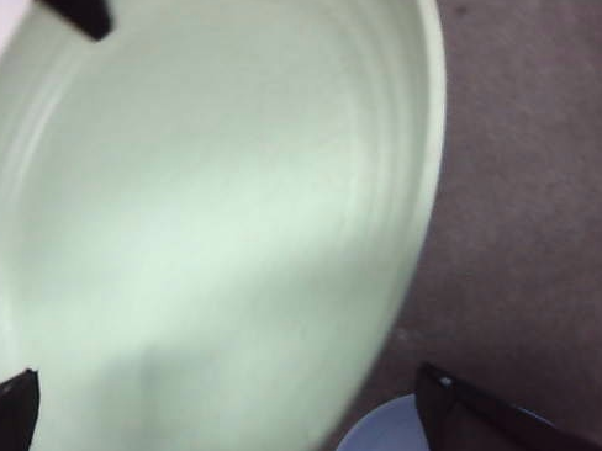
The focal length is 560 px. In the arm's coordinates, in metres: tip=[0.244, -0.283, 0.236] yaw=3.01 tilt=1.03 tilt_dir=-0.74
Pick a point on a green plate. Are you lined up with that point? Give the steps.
Green plate: at (190, 200)
Spot straight below the gripper: (333, 381)
Gap right in the image ≈ -0.069 m
Gap up in the image ≈ 0.067 m
Image right, in the arm's axes = (cos(yaw), sin(yaw)) = (cos(3.01), sin(3.01)) = (-0.991, 0.131)
Image up, in the arm's axes = (-sin(yaw), cos(yaw)) = (-0.131, -0.991)
Move = gap right × image right + gap up × image up = -0.069 × (-0.991, 0.131) + 0.067 × (-0.131, -0.991) = (0.060, -0.075) m
New position = tip + move = (0.244, -0.283) + (0.060, -0.075) = (0.304, -0.358) m
Distance to move = √(0.060² + (-0.075)²) = 0.096 m
Lined up (within 0.02 m)? 0.096 ≥ 0.02, so no
